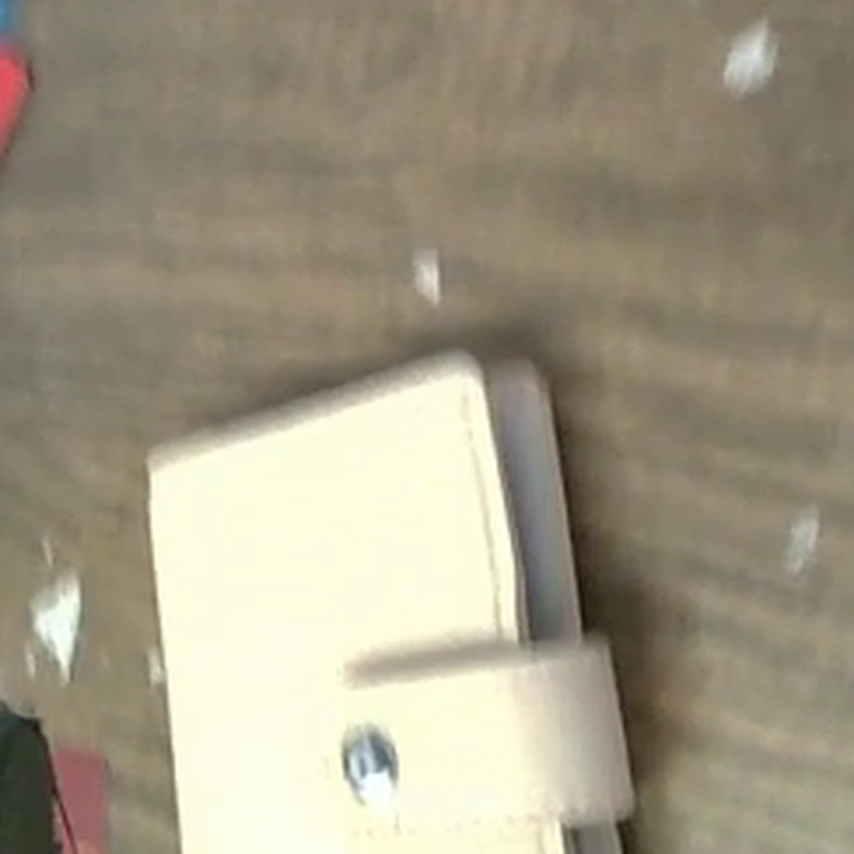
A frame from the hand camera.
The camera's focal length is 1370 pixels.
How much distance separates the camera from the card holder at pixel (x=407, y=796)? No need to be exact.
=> Around 18 centimetres
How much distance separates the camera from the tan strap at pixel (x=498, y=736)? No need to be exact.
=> Around 18 centimetres
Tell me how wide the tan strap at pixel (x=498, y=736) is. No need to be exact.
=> Around 2 centimetres
